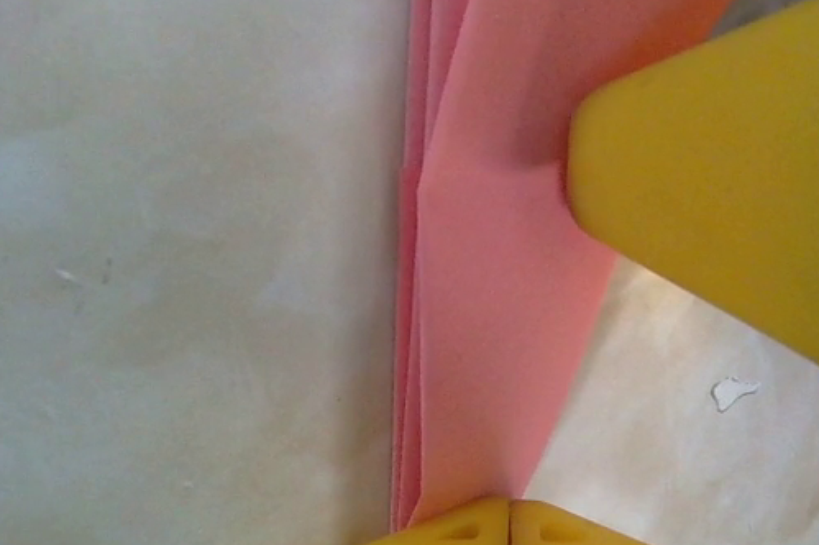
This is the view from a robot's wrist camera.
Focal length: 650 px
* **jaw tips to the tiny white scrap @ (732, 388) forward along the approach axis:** 0.039 metres
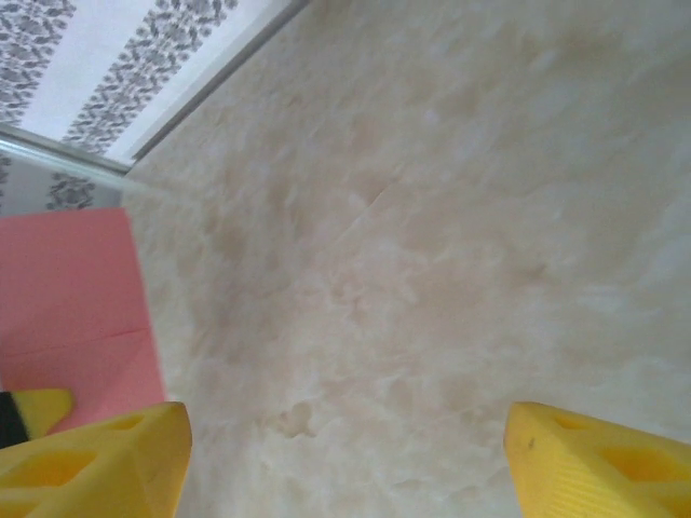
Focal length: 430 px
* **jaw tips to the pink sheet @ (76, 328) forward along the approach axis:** 0.185 metres
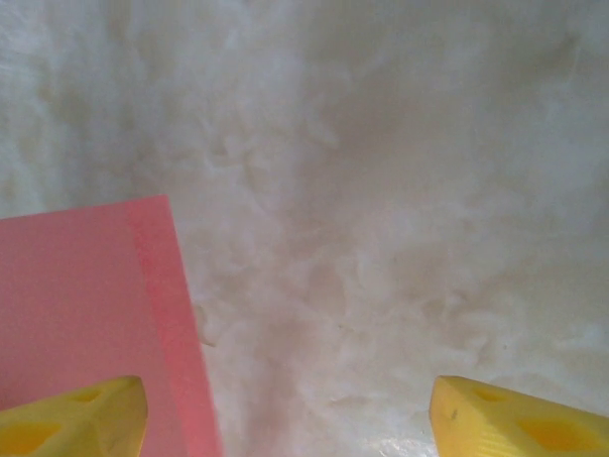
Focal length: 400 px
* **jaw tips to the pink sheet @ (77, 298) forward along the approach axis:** 0.062 metres
